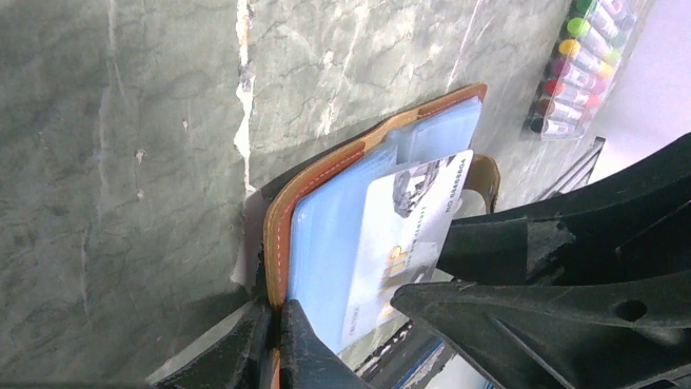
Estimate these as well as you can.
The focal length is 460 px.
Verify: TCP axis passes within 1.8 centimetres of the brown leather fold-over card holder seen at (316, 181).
No
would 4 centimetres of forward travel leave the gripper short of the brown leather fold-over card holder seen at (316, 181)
No
